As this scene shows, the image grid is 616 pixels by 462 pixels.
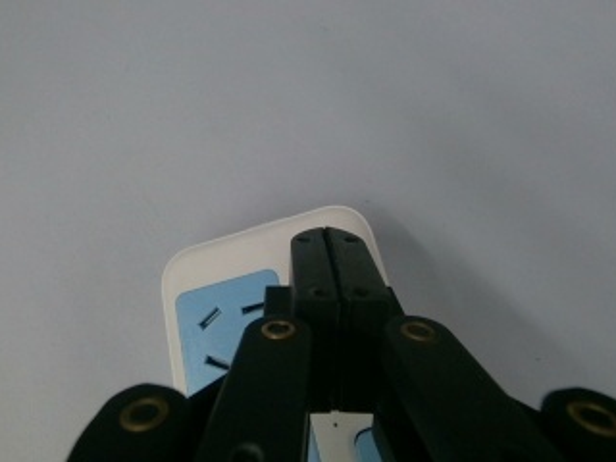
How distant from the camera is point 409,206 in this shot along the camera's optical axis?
6.22 inches

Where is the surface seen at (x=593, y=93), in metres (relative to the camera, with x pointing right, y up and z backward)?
(0.104, 0.050, -0.158)

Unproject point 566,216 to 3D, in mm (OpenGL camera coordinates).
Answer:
(88, 5, -148)

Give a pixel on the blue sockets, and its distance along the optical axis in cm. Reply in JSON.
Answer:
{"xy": [222, 333], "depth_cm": 12.6}

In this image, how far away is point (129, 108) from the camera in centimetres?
19.3

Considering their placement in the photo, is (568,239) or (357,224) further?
(568,239)

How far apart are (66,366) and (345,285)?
141mm

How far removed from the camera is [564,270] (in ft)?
0.47

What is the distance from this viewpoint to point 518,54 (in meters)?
0.17

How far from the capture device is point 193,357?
0.12m

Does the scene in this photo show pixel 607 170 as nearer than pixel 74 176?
Yes

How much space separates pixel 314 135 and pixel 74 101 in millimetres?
126

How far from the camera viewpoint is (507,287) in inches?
5.69

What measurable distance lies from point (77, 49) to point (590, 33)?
0.23 m

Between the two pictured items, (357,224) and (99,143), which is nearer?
(357,224)

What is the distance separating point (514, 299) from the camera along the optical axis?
0.14 meters

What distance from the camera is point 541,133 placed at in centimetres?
15.7

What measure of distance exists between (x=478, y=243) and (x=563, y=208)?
0.03 meters
